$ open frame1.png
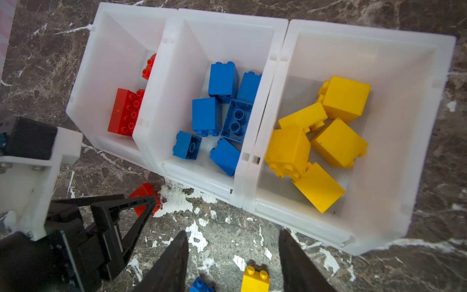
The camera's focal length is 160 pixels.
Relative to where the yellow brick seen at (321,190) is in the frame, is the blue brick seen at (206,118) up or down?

up

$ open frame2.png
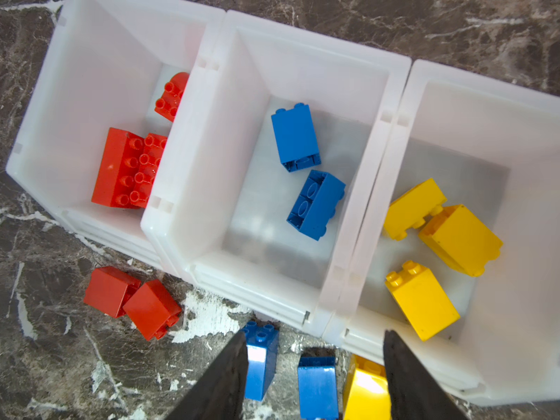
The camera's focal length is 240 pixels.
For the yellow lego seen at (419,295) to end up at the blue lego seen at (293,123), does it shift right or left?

left

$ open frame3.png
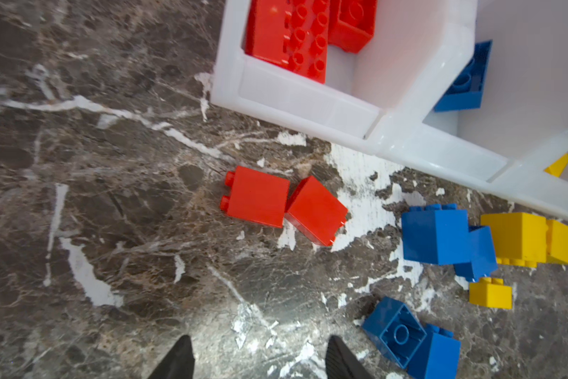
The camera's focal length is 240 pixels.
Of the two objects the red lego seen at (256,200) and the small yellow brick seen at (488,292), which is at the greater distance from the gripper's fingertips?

small yellow brick

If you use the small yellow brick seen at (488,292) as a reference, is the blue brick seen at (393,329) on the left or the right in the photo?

left

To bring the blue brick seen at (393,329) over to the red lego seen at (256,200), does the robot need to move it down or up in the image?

up

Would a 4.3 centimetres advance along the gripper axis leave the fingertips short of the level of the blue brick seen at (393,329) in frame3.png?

yes

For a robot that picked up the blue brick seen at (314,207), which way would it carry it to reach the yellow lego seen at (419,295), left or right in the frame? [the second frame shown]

right

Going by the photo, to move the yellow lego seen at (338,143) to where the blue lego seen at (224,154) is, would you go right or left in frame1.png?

left

